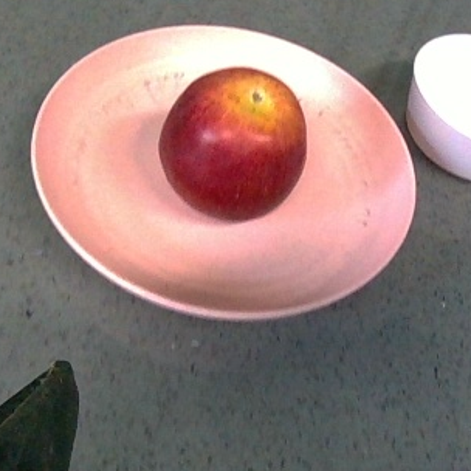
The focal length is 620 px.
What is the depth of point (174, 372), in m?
0.303
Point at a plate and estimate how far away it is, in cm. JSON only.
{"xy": [293, 261], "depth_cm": 35.2}
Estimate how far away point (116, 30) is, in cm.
44.6
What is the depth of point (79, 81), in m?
0.377
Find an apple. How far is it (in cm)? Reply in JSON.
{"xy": [231, 141], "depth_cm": 30.5}
